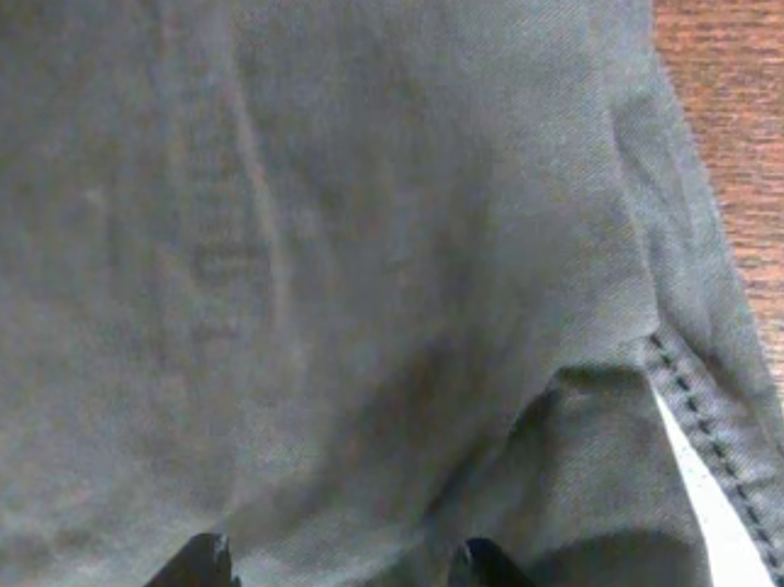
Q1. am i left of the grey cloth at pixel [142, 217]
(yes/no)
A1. No.

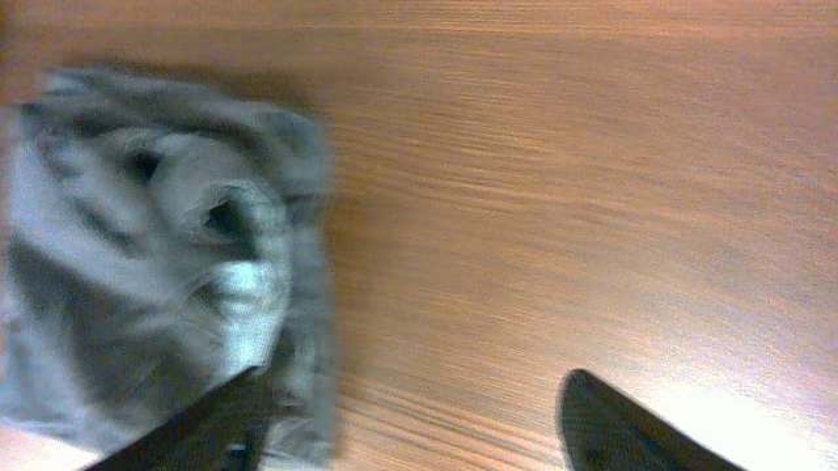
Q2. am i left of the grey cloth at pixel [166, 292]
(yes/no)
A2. No.

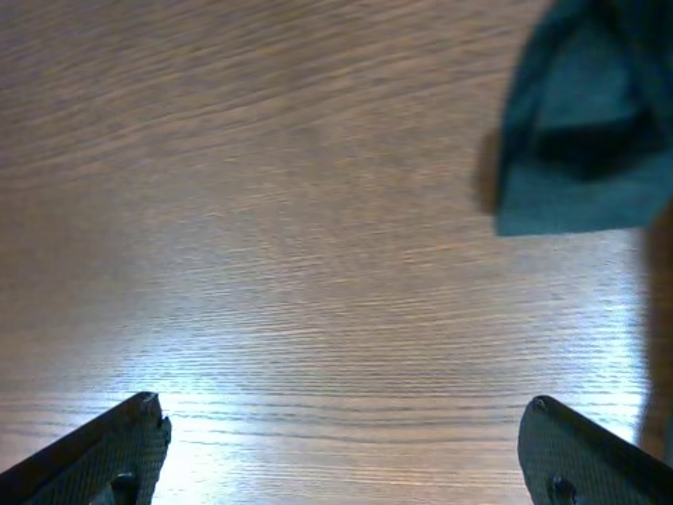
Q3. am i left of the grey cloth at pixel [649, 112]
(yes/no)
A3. Yes.

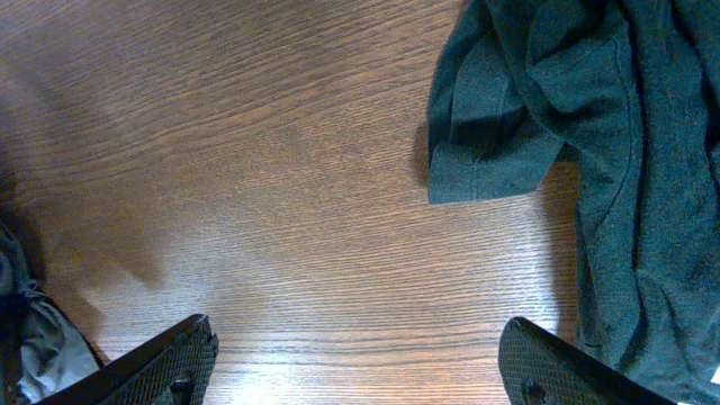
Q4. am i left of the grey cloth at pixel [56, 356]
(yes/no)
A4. No.

